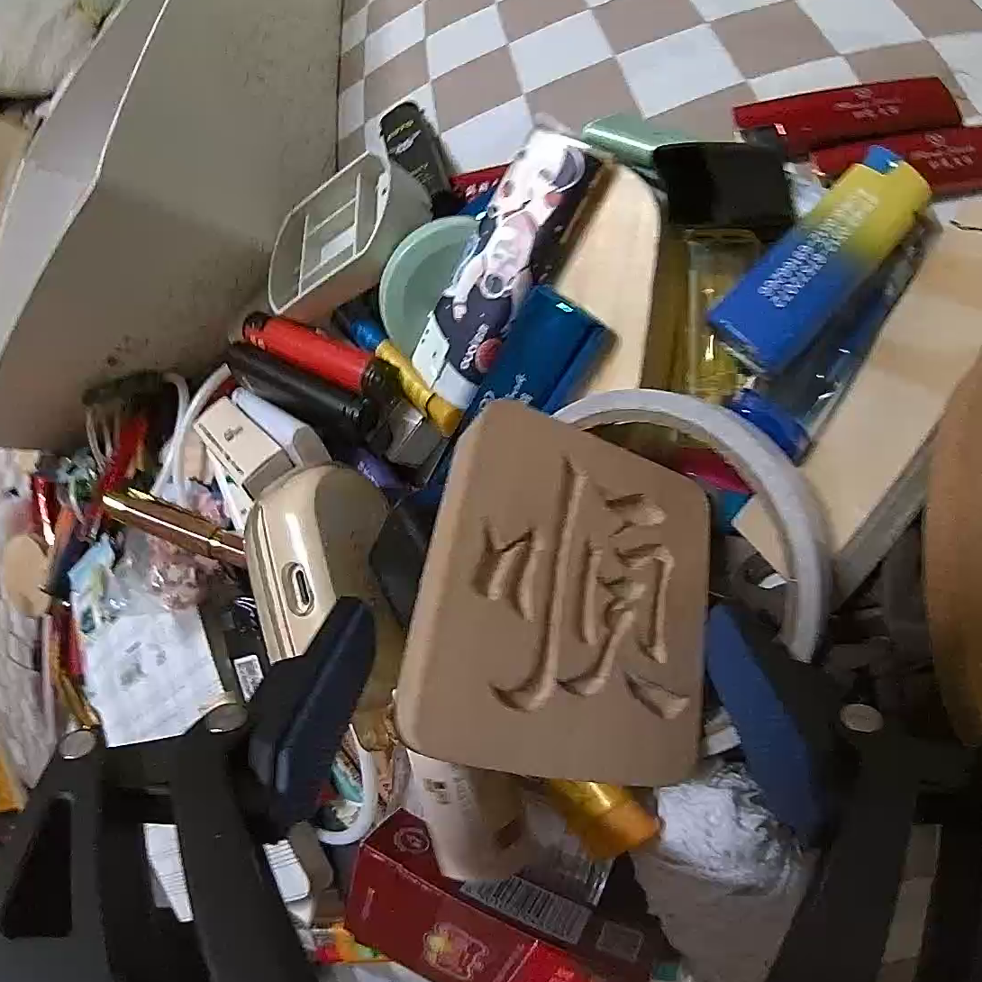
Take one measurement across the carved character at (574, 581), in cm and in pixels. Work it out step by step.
Real span ≈ 4.7 cm
Edges: (562, 471), (588, 695)
Span in the image = √((588 − 562)² + (695 − 471)²) = 226 px
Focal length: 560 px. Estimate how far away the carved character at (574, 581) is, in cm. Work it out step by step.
Depth = focal length × real span / span in the image = 560 × 4.7 / 226 = 11.6 cm
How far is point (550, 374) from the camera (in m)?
0.144
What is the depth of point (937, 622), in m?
0.084
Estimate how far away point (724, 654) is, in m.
0.098
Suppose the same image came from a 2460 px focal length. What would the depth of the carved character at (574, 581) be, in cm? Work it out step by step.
Depth = focal length × real span / span in the image = 2460 × 4.7 / 226 = 51.2 cm
